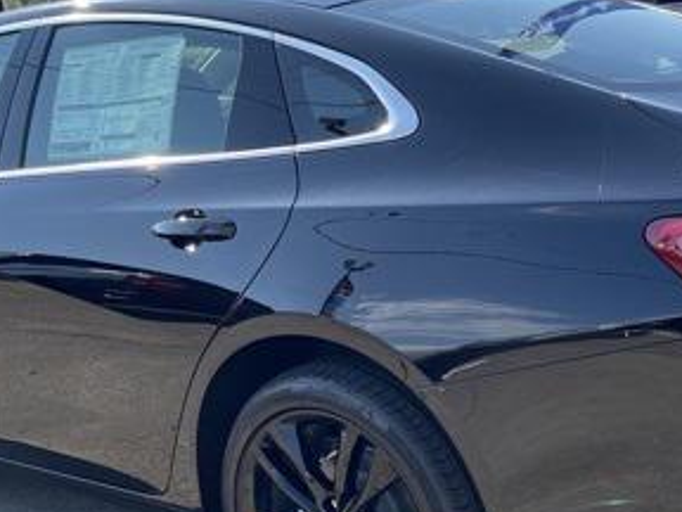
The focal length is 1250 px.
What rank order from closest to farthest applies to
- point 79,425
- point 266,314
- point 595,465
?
1. point 595,465
2. point 266,314
3. point 79,425

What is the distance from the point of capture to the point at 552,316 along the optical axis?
2.37m

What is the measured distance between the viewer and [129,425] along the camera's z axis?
3.27m

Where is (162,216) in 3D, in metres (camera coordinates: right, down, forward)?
(-0.44, -0.09, 3.09)

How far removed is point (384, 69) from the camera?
111 inches

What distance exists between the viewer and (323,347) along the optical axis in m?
2.79

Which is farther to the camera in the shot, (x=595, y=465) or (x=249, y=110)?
(x=249, y=110)

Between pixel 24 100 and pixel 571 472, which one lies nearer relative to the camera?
pixel 571 472

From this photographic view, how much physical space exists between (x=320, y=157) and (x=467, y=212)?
1.49 ft

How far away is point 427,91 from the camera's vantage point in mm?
2727

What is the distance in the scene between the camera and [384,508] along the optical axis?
2.76m

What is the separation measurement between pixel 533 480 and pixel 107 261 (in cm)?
129

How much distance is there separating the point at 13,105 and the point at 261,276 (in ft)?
3.96

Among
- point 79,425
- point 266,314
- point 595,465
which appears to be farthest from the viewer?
point 79,425

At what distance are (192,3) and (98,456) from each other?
1227 millimetres

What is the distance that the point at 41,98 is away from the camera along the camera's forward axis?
358cm

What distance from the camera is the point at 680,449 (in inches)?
89.5

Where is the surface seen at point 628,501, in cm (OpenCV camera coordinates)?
(55, 47, 235)

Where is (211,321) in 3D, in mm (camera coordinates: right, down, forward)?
(-301, 153, 2937)

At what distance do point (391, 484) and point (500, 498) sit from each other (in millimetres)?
291

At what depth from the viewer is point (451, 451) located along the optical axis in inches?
101

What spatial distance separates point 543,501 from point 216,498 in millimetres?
1052
